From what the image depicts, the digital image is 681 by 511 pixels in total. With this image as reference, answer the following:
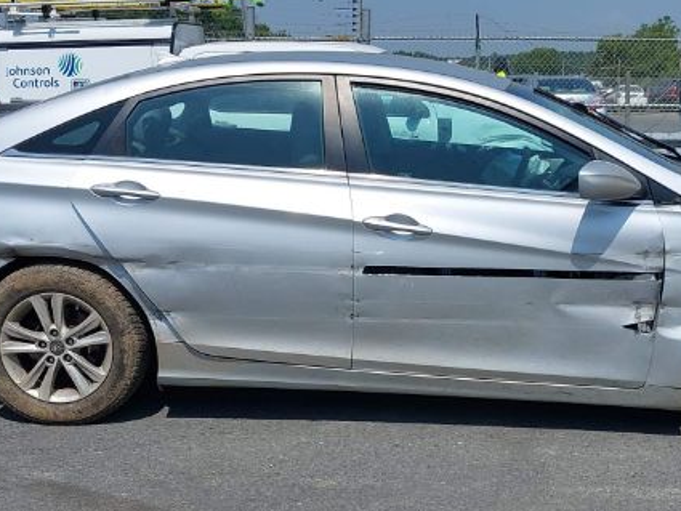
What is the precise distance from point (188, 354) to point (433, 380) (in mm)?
1070

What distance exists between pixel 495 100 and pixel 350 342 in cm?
121

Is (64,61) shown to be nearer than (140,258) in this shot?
No

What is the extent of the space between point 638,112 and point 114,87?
11923 mm

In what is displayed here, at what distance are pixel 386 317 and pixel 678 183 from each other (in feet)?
4.45

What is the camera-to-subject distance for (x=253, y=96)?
4952mm

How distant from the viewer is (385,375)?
189 inches

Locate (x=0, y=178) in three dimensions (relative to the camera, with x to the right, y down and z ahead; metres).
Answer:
(-1.48, -0.33, 4.94)

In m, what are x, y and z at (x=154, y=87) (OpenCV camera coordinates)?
(-0.82, -0.74, 5.01)

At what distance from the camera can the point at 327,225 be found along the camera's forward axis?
4.69 meters

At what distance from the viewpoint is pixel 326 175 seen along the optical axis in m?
4.77

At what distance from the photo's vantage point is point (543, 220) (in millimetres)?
4619

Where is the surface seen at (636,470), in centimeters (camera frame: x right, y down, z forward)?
(121, 88, 452)

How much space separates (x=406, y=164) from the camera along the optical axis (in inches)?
189

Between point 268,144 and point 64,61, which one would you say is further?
point 64,61

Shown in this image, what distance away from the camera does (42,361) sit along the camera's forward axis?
494cm

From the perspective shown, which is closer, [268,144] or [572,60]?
[268,144]

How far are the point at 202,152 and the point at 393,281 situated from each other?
1.02 metres

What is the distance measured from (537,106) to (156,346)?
6.44 ft

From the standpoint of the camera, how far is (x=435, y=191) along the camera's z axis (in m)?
4.70

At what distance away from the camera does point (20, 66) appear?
1441 cm
